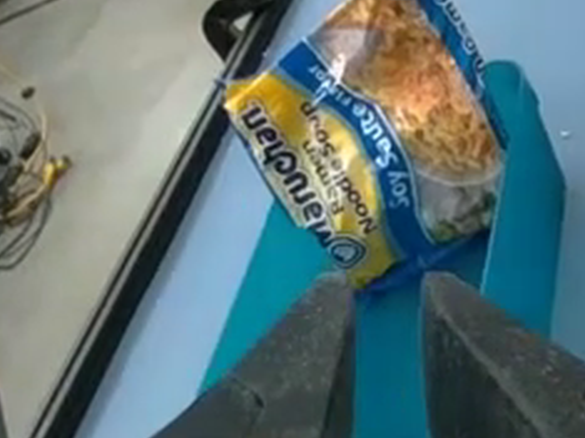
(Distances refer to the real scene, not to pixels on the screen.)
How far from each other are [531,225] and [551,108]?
0.370 ft

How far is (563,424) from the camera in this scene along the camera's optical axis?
0.07 metres

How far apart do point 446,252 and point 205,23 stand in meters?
0.40

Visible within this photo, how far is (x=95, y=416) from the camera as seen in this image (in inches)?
19.25

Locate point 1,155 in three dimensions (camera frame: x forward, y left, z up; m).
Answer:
(3.300, 1.183, 0.262)

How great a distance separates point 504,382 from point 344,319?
2.2 centimetres

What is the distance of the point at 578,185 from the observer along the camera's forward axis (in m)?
0.38

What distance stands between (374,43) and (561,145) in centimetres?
11.6

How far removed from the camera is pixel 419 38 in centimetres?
35.4

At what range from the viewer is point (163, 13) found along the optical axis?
337.9 centimetres

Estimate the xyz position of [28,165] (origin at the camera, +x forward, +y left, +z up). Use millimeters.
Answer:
(3153, 1023, 211)

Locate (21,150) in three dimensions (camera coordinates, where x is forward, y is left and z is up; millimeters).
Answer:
(3261, 1089, 279)

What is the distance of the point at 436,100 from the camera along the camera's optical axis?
35.4 centimetres

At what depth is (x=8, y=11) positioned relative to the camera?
4.94 m

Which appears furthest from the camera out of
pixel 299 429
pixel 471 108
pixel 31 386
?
pixel 31 386

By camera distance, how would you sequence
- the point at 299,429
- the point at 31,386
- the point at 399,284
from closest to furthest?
1. the point at 299,429
2. the point at 399,284
3. the point at 31,386

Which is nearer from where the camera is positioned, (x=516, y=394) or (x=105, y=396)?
(x=516, y=394)

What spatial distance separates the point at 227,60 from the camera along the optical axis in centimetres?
65.2

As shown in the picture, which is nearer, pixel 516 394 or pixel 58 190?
pixel 516 394

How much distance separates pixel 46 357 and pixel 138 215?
481mm

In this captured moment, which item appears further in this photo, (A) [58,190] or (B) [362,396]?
(A) [58,190]

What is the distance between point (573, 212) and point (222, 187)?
0.27m

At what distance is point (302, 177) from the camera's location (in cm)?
38.8
